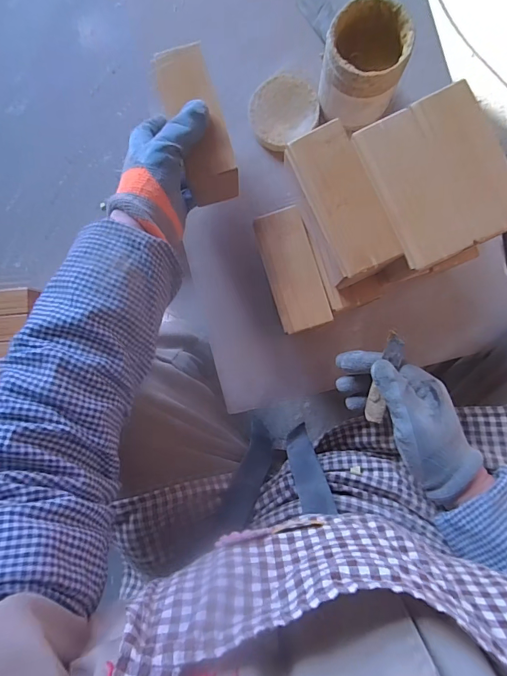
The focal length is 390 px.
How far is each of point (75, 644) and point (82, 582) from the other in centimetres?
3.1

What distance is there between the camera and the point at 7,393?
0.833 ft

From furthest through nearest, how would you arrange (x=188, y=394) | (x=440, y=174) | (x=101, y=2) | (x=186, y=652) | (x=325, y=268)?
(x=101, y=2), (x=188, y=394), (x=325, y=268), (x=440, y=174), (x=186, y=652)

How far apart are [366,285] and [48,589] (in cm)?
34.2

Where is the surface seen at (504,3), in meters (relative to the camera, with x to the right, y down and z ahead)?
(0.527, -0.703, 0.821)

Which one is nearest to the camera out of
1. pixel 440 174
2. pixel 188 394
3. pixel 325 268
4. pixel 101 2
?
pixel 440 174

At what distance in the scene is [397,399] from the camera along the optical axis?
1.152ft

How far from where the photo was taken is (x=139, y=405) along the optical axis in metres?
0.391

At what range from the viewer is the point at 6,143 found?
903mm

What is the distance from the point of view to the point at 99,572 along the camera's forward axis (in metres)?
0.243

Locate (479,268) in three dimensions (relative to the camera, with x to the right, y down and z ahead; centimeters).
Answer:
(26.2, -8.1, 45.9)

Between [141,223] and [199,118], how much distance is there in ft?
0.378

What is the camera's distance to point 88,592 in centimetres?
22.7

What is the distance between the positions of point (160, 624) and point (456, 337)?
0.417 meters

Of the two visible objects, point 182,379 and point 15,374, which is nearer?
point 15,374

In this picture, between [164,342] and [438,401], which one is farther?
[164,342]

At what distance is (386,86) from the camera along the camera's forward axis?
38.2cm

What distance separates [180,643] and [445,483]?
256 millimetres

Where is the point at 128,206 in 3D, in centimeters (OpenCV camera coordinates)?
(-10.2, -10.8, 31.4)

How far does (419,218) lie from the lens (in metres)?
0.322

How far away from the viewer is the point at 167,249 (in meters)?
0.319

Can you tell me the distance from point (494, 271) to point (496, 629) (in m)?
0.372

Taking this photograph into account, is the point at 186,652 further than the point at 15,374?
No
